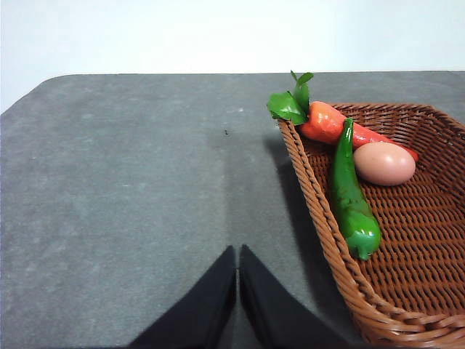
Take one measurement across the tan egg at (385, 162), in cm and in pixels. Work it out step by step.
Actual span ~ 4.5 cm
Opposite edges: (385, 142), (385, 185)
Span in pixels = 185 - 142 = 43 px
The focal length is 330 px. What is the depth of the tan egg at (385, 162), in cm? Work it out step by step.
Distance from the camera = focal length * actual span / span in pixels = 330 * 4.5 / 43 = 34.5 cm
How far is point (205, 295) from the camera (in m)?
0.085
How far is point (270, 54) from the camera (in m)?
0.703
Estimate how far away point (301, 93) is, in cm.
36.5
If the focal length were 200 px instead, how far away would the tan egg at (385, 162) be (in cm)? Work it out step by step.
Distance from the camera = focal length * actual span / span in pixels = 200 * 4.5 / 43 = 20.9 cm
